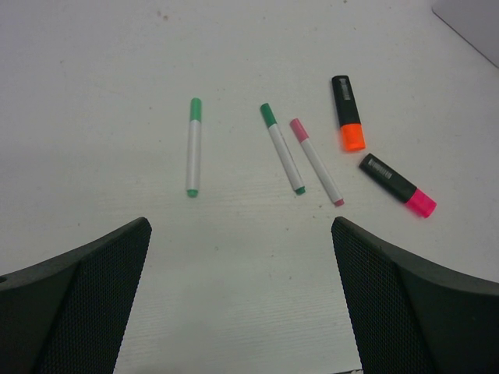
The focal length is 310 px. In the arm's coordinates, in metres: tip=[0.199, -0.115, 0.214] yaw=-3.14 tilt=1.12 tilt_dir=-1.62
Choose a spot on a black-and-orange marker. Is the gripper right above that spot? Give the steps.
Black-and-orange marker: at (351, 128)
Where the gripper would land: (226, 259)
Gap right in the picture ≈ 0.153 m
Gap up in the picture ≈ 0.162 m
Picture right, in the arm's axes = (cos(yaw), sin(yaw)) = (cos(-3.14), sin(-3.14)) = (-1.000, -0.002)
Picture up, in the arm's axes = (-sin(yaw), cos(yaw)) = (0.002, -1.000)
Move = gap right × picture right + gap up × picture up = 0.153 × (-1.000, -0.002) + 0.162 × (0.002, -1.000) = (-0.153, -0.162) m
Target = tip + move = (0.199, -0.115) + (-0.153, -0.162) = (0.046, -0.277) m
Distance to move = √((-0.153)² + (-0.162)²) = 0.223 m
Lined up (within 0.02 m)? 0.223 ≥ 0.02, so no
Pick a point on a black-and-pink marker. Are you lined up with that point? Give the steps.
Black-and-pink marker: at (402, 190)
Where the gripper would land: (226, 259)
Gap right in the picture ≈ 0.215 m
Gap up in the picture ≈ 0.084 m
Picture right, in the arm's axes = (cos(yaw), sin(yaw)) = (cos(-3.14), sin(-3.14)) = (-1.000, -0.002)
Picture up, in the arm's axes = (-sin(yaw), cos(yaw)) = (0.002, -1.000)
Move = gap right × picture right + gap up × picture up = 0.215 × (-1.000, -0.002) + 0.084 × (0.002, -1.000) = (-0.215, -0.084) m
Target = tip + move = (0.199, -0.115) + (-0.215, -0.084) = (-0.016, -0.199) m
Distance to move = √((-0.215)² + (-0.084)²) = 0.231 m
Lined up (within 0.02 m)? 0.231 ≥ 0.02, so no
